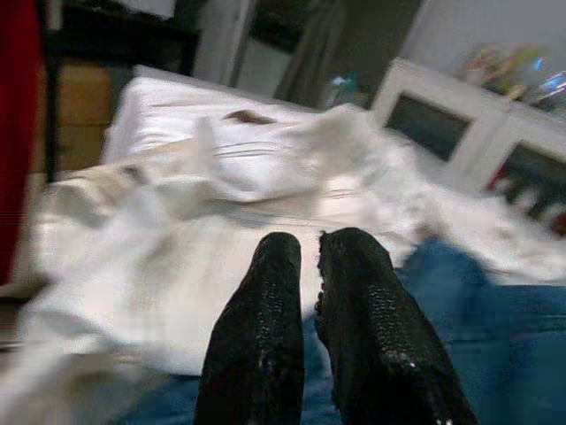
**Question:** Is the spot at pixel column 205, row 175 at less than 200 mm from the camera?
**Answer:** Nope

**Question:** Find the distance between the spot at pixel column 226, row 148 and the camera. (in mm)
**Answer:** It's roughly 278 mm from the lens.

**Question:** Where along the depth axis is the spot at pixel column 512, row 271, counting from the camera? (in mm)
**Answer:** 458 mm or so.

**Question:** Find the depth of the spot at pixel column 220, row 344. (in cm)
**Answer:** That's 6.4 cm.

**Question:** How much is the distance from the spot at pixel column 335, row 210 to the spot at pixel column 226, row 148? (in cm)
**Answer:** Close to 10.8 cm.

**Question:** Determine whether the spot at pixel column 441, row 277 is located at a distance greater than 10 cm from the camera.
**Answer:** Yep

